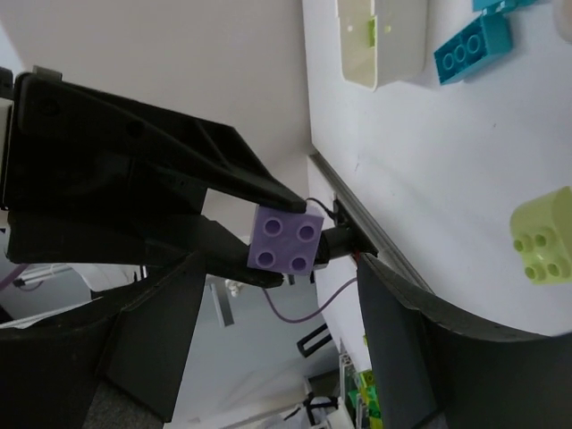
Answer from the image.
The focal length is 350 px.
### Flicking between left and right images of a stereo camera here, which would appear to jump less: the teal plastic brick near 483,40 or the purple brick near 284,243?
The teal plastic brick

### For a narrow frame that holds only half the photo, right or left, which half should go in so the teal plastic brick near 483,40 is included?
Right

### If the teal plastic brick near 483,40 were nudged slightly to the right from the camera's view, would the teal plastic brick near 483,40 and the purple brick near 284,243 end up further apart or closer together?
Further apart

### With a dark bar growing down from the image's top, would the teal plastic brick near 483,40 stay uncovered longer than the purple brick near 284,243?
No

